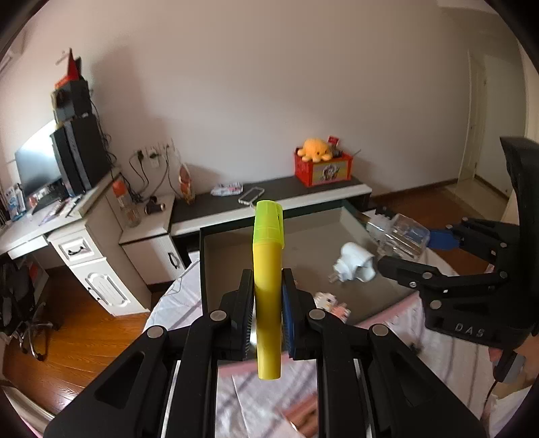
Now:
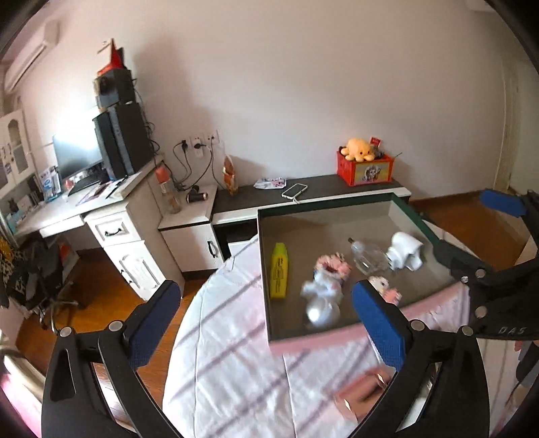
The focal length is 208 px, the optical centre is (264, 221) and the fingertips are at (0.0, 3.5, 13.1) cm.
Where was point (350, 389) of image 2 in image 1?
[300, 408]
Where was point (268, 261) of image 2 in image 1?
[212, 281]
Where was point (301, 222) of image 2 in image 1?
[246, 237]
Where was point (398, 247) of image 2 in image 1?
[346, 259]
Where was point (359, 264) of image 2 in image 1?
[307, 278]
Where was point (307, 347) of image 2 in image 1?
[254, 367]
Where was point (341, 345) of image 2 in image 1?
[289, 364]
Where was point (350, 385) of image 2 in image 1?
[300, 404]
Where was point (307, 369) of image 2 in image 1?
[256, 389]
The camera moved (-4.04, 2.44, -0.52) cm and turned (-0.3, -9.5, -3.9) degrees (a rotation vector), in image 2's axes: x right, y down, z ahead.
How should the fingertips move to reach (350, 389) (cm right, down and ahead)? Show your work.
In image 1: (300, 408)
Lens distortion: too large to triangulate
Depth by eye ≈ 15.2 cm
Right of the camera ≈ 9.1 cm
Down from the camera ≈ 17.8 cm
Offset = (right, down, depth) - fingertips = (9.1, 17.8, 15.2) - (0.0, 3.5, 13.1) = (9.1, 14.3, 2.1) cm
Would closing now pinch that exact spot? no
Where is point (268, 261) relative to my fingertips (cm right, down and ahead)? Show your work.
In image 1: (212, 281)
Lens distortion: too large to triangulate
Depth by eye ≈ 31.5 cm
Right of the camera = (x - centre x) · depth / focal length = (268 - 264) · 31.5 / 208 = 0.6 cm
Down from the camera = (y - centre y) · depth / focal length = (261 - 221) · 31.5 / 208 = 6.1 cm
Offset = (right, down, depth) - fingertips = (0.6, 6.1, 31.5) - (0.0, 3.5, 13.1) = (0.6, 2.6, 18.4) cm
Would closing now pinch that exact spot? no
